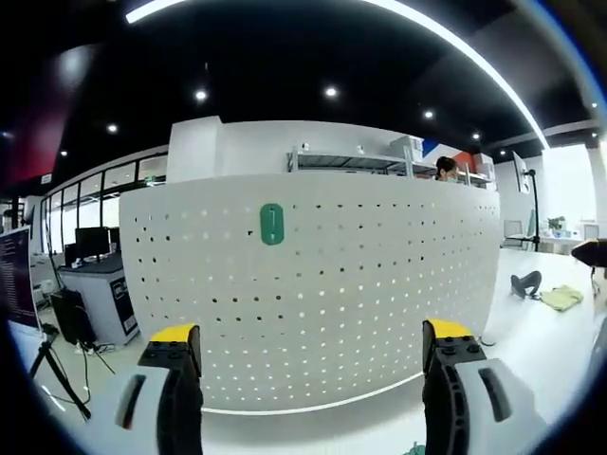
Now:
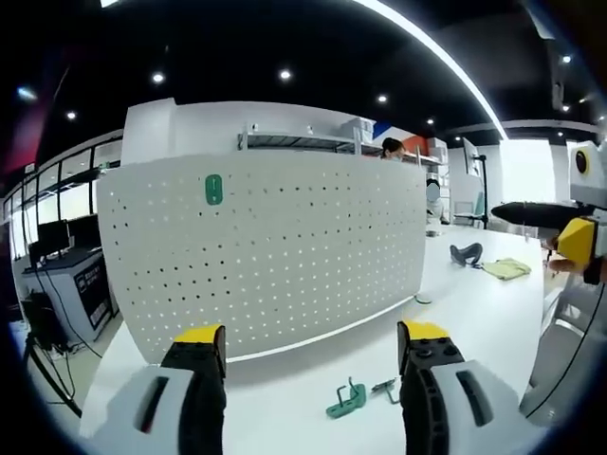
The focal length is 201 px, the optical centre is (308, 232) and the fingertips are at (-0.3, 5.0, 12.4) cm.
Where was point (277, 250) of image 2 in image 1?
[335, 286]
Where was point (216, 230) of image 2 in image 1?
[267, 267]
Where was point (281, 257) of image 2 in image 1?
[339, 294]
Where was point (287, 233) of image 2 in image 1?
[346, 265]
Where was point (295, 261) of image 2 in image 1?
[355, 298]
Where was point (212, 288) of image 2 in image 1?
[261, 330]
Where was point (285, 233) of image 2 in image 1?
[343, 265]
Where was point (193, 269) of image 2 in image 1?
[240, 305]
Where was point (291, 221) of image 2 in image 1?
[350, 251]
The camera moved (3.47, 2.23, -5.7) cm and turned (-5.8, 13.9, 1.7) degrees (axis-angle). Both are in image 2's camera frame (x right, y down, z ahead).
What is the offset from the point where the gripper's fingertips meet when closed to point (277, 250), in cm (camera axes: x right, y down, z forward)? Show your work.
In image 1: (335, 286)
Lens distortion: too large to triangulate
Depth by eye ~ 32.1 cm
Right of the camera = (x - centre x) * depth / focal length = (277 - 308) * 32.1 / 201 = -5.0 cm
Down from the camera = (y - centre y) * depth / focal length = (250 - 232) * 32.1 / 201 = 2.9 cm
From the fingertips = (right, down, depth) - fingertips = (-5.0, 2.9, 32.1) - (-0.3, 5.0, 12.4) = (-4.7, -2.1, 19.7) cm
If I closed now, would that point be between the fingertips? no
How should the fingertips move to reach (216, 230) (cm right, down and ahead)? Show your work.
In image 1: (267, 267)
Lens distortion: small
Without the rotation = (267, 267) rotated by (5.8, -13.9, -1.7) degrees = (214, 250)
Disparity in y = 250 - 230 = 20 px
Pixels from centre = 250 - 232 = 18 px
Depth = (focal length * move down - pixels from centre * move ahead) / disparity = (201 * 2.23 - 18 * (-5.7)) / 20 = (448.23 - (-102.6)) / 20 = 550.83 / 20 = 27.5 cm
Right of the camera ~ -13.6 cm
Down from the camera ~ -0.2 cm
From the fingertips = (right, down, depth) - fingertips = (-13.6, -0.2, 27.5) - (-0.3, 5.0, 12.4) = (-13.3, -5.2, 15.1) cm
If I closed now, would that point be between the fingertips? no
